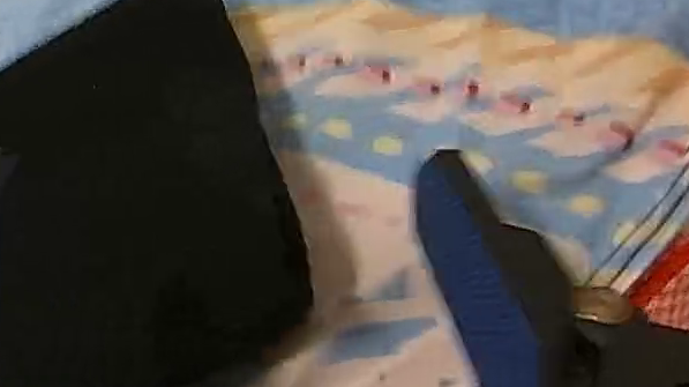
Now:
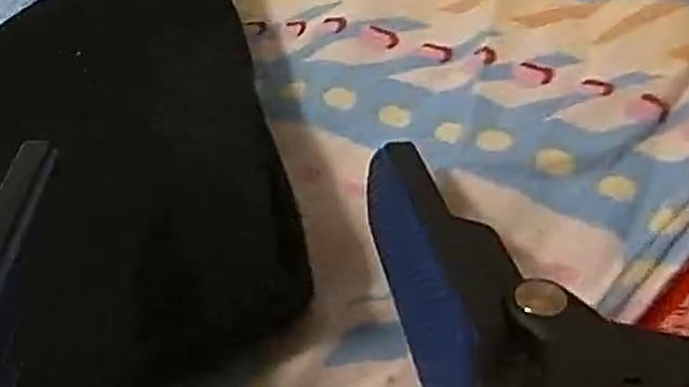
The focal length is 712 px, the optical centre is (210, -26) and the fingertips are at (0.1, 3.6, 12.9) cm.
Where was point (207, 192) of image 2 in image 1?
[216, 210]
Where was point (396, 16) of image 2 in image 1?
[390, 54]
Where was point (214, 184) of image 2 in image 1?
[221, 203]
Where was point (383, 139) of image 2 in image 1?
[377, 164]
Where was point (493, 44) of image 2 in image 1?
[477, 79]
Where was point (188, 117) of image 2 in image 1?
[196, 144]
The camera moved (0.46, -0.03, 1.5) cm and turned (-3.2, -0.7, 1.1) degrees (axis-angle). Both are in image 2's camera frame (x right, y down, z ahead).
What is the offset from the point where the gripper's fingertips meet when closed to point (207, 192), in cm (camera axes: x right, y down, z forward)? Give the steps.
In image 1: (216, 210)
Lens distortion: too large to triangulate
Estimated depth ≈ 13.5 cm
Right of the camera ≈ -0.1 cm
Down from the camera ≈ 4.3 cm
Offset = (right, down, depth) − fingertips = (-0.1, 4.3, 13.5) − (0.1, 3.6, 12.9) = (-0.2, 0.7, 0.6) cm
Would the fingertips close on that exact spot? yes
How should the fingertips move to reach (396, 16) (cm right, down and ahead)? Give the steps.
In image 1: (390, 54)
Lens distortion: small
Corrected for the turn = (390, 54) rotated by (3.2, 0.7, -1.1) degrees = (400, 11)
Shift in y = 11 − 16 = -5 px, too small to triangulate
Estimated depth ≈ 15.5 cm
Right of the camera = (x − centre x) × depth / focal length = (396 − 210) × 15.5 / 712 = 4.0 cm
Down from the camera = (y − centre y) × depth / focal length = (16 − (-26)) × 15.5 / 712 = 0.9 cm
Offset = (right, down, depth) − fingertips = (4.0, 0.9, 15.5) − (0.1, 3.6, 12.9) = (3.9, -2.7, 2.6) cm
Would the fingertips close on that exact spot? no
